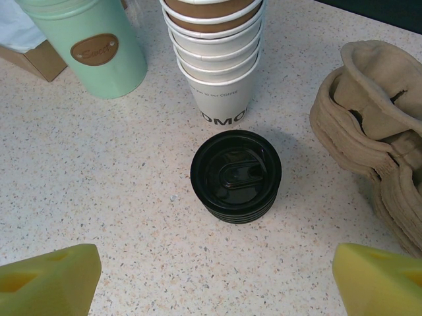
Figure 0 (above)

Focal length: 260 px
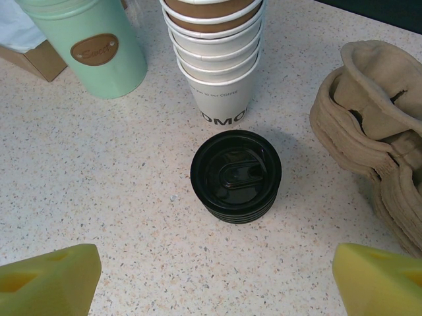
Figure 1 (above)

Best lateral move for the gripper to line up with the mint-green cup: left.
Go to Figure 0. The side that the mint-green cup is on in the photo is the left.
